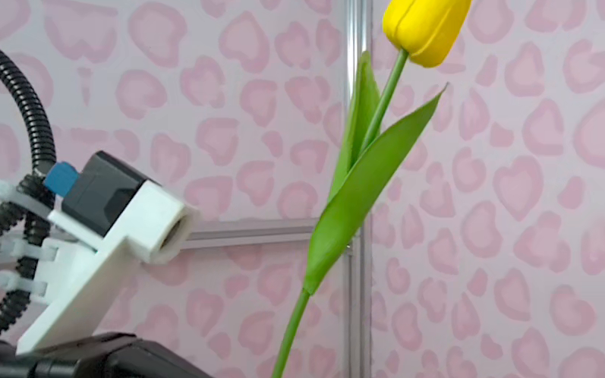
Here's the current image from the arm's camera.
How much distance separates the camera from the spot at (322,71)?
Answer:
0.837 m.
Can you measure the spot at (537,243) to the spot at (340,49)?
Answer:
0.441 m.
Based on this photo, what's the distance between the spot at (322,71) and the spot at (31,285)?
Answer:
0.642 m.
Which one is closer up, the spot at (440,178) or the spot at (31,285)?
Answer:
The spot at (31,285).
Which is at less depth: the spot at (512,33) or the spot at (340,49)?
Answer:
The spot at (512,33).
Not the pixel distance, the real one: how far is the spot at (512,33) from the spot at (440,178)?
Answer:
0.205 m.
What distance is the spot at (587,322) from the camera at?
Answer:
0.521 m.
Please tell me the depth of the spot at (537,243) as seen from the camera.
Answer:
0.581 m.
